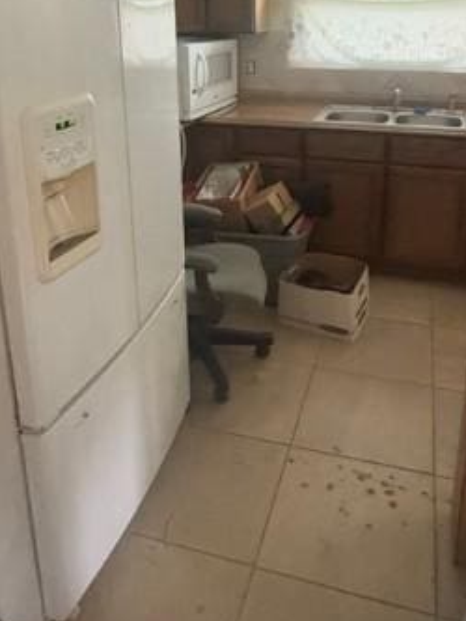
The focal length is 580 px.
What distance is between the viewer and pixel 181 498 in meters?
1.96

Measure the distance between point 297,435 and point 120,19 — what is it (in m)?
1.51

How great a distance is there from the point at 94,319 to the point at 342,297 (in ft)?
4.57

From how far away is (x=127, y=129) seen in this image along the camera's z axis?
1410 mm

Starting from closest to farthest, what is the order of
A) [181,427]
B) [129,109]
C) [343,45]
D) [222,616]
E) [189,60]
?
[129,109]
[222,616]
[181,427]
[189,60]
[343,45]

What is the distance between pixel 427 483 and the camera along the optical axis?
200 cm

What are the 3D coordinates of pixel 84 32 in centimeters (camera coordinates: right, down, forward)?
(-33, -61, 115)

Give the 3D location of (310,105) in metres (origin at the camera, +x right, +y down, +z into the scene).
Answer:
(0.48, -1.29, 3.38)

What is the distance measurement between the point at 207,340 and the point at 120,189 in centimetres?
103

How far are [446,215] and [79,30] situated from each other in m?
2.26

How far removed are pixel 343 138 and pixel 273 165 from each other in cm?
41

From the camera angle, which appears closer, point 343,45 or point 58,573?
point 58,573

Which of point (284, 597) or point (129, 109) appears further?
point (284, 597)

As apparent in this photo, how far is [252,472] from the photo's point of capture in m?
2.04

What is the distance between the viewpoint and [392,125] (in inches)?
111

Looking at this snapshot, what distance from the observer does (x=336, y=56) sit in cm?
328

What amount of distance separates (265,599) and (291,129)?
2.09m

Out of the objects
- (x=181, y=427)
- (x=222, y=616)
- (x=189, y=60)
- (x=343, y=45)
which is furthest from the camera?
(x=343, y=45)

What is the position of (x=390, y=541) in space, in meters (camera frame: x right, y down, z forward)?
(0.44, 0.60, 1.83)

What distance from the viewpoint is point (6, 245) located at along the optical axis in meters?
1.13

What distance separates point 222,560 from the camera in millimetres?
1787

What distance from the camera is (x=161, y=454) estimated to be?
202cm

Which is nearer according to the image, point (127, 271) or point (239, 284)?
point (127, 271)
